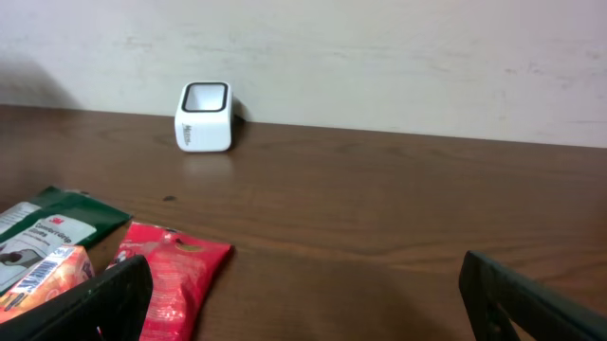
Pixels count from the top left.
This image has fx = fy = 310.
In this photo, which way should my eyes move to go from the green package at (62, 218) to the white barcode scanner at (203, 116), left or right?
right

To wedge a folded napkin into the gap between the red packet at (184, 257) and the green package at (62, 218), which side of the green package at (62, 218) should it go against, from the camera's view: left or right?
right

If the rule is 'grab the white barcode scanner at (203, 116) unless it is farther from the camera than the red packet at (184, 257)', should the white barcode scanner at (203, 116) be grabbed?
no

